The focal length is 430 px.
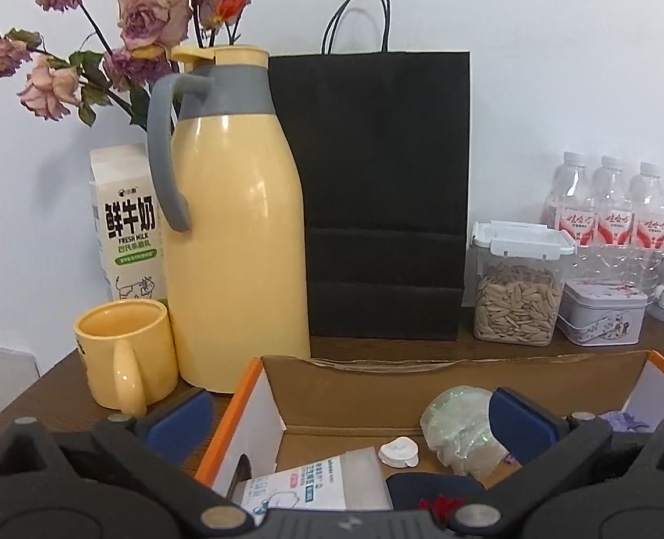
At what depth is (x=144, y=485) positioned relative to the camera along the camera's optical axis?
0.215 feet

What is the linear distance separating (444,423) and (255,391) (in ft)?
0.420

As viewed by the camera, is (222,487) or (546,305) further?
(546,305)

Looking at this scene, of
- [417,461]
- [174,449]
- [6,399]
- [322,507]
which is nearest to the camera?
[174,449]

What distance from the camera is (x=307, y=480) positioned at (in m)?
0.203

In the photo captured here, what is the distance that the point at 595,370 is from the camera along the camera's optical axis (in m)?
0.293

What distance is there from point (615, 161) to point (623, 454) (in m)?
0.551

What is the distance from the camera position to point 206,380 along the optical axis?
1.253 feet

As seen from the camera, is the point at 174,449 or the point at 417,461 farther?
the point at 417,461

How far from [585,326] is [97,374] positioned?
0.518 metres

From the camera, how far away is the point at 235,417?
0.240 m

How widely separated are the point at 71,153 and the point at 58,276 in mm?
224

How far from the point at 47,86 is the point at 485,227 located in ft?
1.681

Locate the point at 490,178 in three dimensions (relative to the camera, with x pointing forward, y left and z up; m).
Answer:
(0.542, -0.209, 0.122)

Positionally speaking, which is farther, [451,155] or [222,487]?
[451,155]

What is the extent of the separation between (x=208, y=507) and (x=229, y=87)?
341mm

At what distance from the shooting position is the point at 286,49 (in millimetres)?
527

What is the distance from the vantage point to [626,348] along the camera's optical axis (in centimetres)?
43.6

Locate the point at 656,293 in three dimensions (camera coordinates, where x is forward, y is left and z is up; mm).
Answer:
(517, -484, -32)

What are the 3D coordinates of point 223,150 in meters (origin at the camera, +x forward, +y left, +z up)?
(0.336, 0.088, 0.096)

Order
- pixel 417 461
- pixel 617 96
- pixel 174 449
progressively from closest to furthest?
pixel 174 449 → pixel 417 461 → pixel 617 96

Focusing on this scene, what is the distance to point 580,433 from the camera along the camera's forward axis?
8.0cm

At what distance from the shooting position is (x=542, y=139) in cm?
51.5
